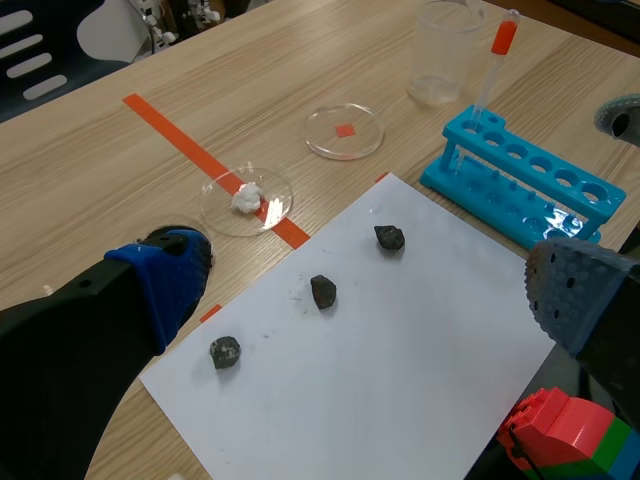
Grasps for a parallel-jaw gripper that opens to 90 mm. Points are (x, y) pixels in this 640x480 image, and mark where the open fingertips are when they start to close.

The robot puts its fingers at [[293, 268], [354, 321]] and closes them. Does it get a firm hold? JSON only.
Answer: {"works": true}

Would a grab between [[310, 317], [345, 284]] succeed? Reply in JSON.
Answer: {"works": true}

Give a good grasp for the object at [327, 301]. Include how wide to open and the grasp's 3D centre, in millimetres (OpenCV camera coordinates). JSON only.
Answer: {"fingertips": [[303, 311], [338, 279]], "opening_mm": 41, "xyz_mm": [-2, 39, 324]}

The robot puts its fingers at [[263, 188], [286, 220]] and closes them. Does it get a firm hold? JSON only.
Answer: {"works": false, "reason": "slips"}

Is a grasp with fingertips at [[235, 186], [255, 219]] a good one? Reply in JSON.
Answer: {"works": true}

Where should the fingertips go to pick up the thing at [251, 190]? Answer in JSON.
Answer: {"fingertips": [[229, 194], [271, 207]]}

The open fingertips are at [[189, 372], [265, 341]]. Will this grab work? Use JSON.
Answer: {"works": true}

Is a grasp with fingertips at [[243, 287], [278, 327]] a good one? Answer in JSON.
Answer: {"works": false, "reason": "misses"}

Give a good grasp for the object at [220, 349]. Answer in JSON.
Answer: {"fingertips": [[214, 336], [241, 375]]}

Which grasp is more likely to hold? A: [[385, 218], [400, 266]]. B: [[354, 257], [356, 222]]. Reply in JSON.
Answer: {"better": "A", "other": "misses"}

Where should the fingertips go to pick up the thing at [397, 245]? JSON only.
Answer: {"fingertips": [[350, 234], [424, 251]]}

